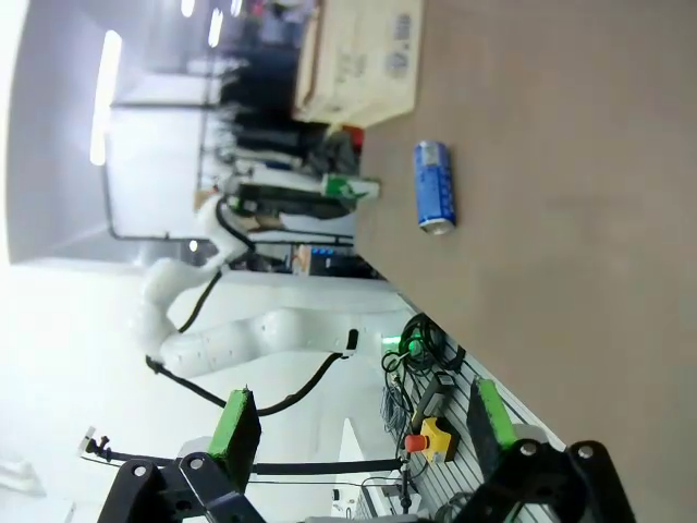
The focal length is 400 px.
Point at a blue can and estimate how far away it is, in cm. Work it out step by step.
Position in the image: (431, 160)
Opposite edges: (430, 140), (438, 235)
Span in pixels = √((438 − 430)² + (235 − 140)²) = 95 px
Actual span ≈ 14.5 cm
Distance from the camera = focal length × actual span ÷ span in pixels = 400 × 14.5 ÷ 95 = 61.1 cm
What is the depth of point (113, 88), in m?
1.821
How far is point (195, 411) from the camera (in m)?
1.819
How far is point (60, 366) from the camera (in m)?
1.617
